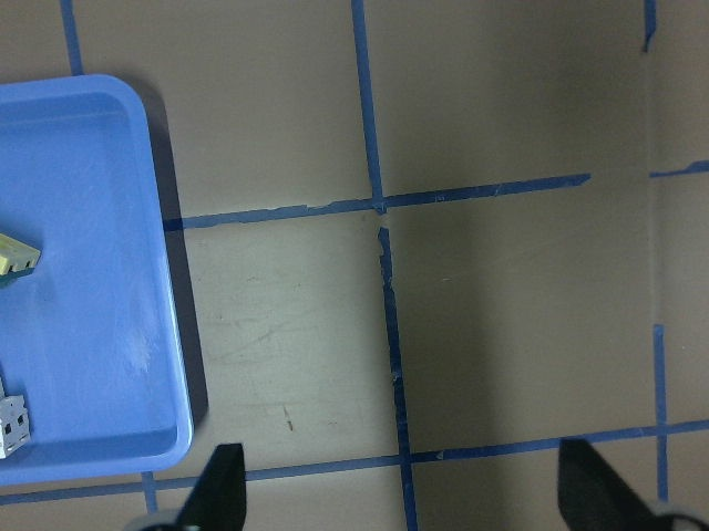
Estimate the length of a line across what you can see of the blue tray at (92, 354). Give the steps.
Physical size: about 33.3 cm
Opposite edges: (96, 75), (96, 475)
Size in pixels = 475 - 75 = 400 px
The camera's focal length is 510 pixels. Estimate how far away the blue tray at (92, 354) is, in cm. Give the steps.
Distance from the camera = focal length * physical size / size in pixels = 510 * 33.3 / 400 = 42.5 cm
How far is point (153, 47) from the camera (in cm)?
42.5
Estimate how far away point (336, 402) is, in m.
0.469
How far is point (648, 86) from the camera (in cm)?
43.5
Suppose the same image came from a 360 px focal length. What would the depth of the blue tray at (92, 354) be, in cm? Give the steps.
Distance from the camera = focal length * physical size / size in pixels = 360 * 33.3 / 400 = 30.0 cm
